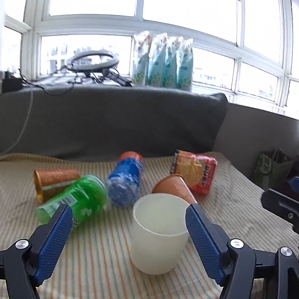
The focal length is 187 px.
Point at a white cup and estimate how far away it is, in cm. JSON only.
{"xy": [158, 242], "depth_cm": 18.6}
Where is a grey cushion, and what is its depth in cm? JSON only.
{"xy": [99, 122], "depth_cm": 51.6}
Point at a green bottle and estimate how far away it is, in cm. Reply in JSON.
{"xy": [76, 200], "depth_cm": 27.9}
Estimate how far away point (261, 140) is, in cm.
66.6
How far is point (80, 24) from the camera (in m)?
0.962
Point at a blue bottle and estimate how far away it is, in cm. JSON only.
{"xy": [126, 179], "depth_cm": 33.2}
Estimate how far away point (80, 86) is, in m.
0.472
